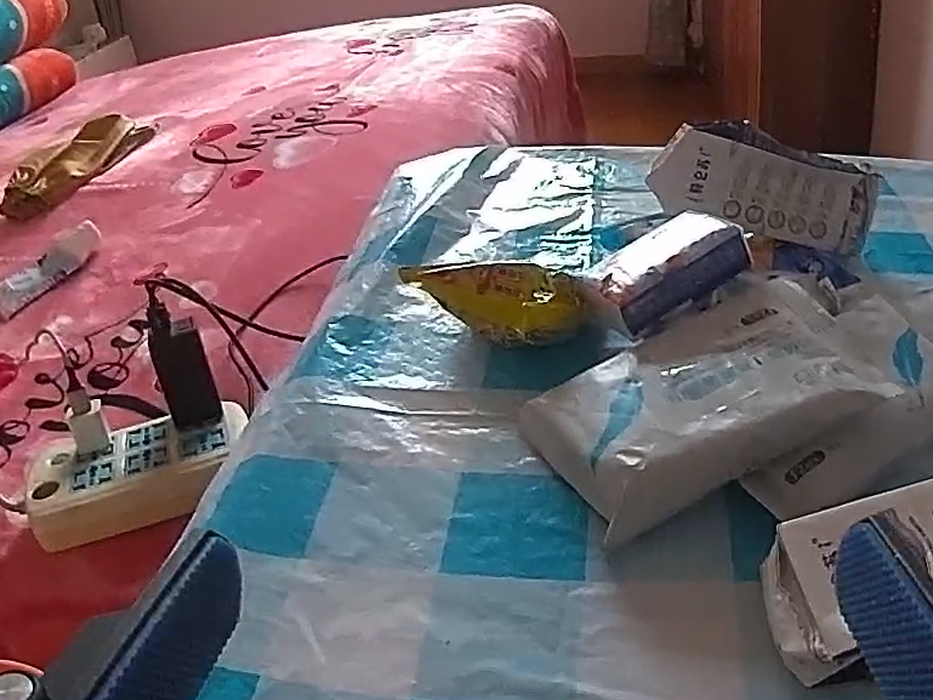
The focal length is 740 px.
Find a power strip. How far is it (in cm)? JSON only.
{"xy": [136, 472], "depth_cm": 42.5}
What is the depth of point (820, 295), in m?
0.358
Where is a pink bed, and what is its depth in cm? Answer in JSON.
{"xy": [164, 239], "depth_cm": 80.5}
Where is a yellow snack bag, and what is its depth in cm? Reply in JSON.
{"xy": [506, 296], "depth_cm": 37.9}
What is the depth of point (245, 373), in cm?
56.1
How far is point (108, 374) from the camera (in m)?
0.589
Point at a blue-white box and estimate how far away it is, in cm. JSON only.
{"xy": [673, 266], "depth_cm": 33.7}
